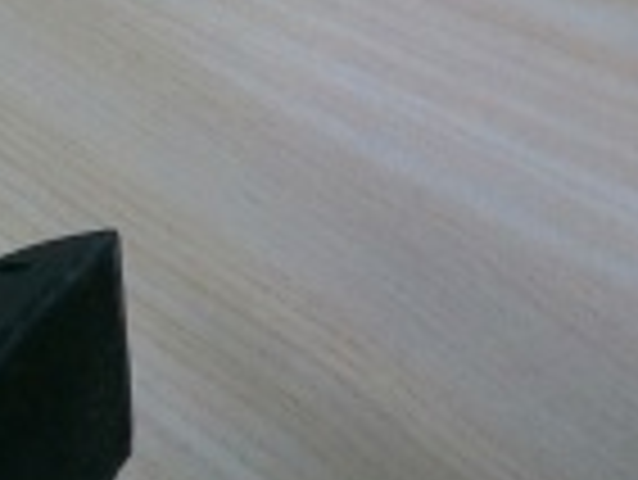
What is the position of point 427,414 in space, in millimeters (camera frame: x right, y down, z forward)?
(15, 23, 130)

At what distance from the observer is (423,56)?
159mm

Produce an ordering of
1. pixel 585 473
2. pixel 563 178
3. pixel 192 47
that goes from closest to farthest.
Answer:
1. pixel 585 473
2. pixel 563 178
3. pixel 192 47

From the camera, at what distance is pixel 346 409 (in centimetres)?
13.2

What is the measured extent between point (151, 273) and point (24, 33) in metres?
0.054

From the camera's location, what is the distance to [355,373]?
13.5cm

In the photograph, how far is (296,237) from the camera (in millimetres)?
146

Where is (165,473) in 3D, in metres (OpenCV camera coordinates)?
(-0.019, 0.030, 0.132)

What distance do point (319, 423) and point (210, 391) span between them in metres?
0.016

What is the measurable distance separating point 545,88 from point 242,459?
2.86 inches

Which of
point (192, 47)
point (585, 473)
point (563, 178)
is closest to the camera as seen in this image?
point (585, 473)

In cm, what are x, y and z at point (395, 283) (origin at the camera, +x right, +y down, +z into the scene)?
(1.1, 0.6, 14.0)

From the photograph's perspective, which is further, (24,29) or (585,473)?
(24,29)

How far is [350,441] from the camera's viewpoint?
0.130 meters

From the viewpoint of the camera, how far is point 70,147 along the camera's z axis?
160mm

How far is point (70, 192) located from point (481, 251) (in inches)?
2.51

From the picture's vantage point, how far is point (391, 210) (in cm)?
14.6

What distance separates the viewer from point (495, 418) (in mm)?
129

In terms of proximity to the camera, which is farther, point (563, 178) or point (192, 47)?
point (192, 47)

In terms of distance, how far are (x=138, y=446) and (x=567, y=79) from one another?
0.084 metres

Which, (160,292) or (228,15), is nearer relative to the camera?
(160,292)

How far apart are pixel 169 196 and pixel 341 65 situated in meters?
0.035

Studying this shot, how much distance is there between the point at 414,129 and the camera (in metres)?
0.152
